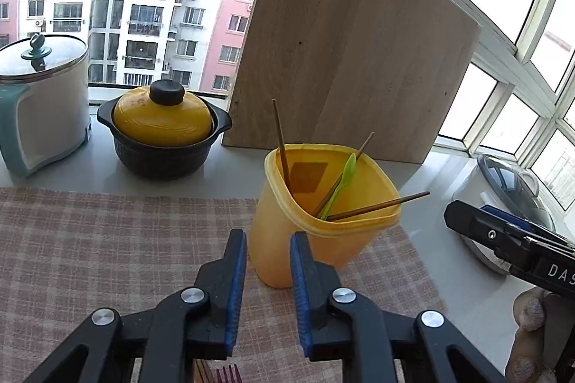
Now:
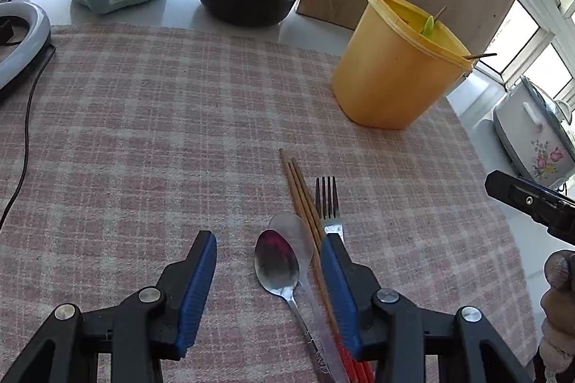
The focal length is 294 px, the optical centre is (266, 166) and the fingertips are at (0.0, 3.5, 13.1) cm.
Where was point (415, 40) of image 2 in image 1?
[309, 225]
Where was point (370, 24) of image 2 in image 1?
[268, 198]
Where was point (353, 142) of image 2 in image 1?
[267, 311]
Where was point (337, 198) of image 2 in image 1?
[241, 380]
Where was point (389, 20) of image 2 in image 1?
[282, 201]
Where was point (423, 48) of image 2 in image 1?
[320, 231]
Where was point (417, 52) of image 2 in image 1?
[316, 235]
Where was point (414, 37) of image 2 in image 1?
[308, 222]
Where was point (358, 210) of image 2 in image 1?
out of view
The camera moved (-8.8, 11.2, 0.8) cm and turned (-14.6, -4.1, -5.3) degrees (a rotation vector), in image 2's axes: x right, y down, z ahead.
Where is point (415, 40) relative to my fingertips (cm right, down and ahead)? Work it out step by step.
Same point in image 1: (309, 225)
Lens distortion: too large to triangulate
Depth ≈ 23.4 cm
Right of the camera ≈ 14.1 cm
Down from the camera ≈ -12.0 cm
From the fingertips = (right, down, depth) - fingertips = (14.1, -12.0, 23.4) - (0.0, 3.5, 13.1) = (14.1, -15.5, 10.3) cm
Between the fingers? no
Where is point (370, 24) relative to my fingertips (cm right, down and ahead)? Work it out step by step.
Same point in image 1: (268, 198)
Lens distortion: too large to triangulate
Depth ≈ 27.5 cm
Right of the camera ≈ 11.2 cm
Down from the camera ≈ -15.3 cm
From the fingertips = (right, down, depth) - fingertips = (11.2, -15.3, 27.5) - (0.0, 3.5, 13.1) = (11.2, -18.8, 14.4) cm
Between the fingers? no
